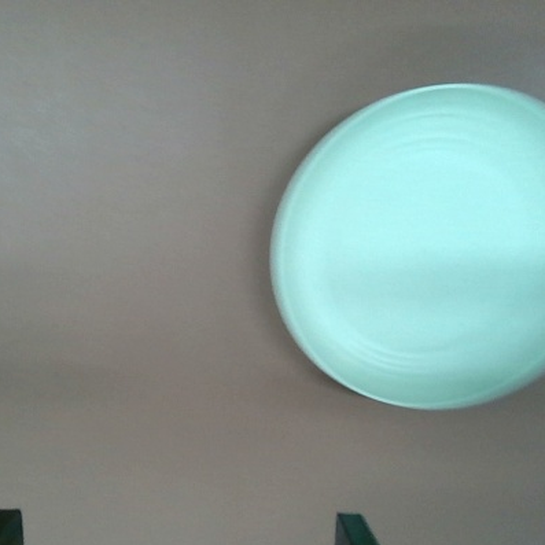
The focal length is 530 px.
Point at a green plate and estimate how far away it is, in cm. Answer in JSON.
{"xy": [445, 246], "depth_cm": 38.5}
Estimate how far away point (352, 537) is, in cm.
13.0
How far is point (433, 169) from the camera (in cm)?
37.3
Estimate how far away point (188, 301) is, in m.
0.423
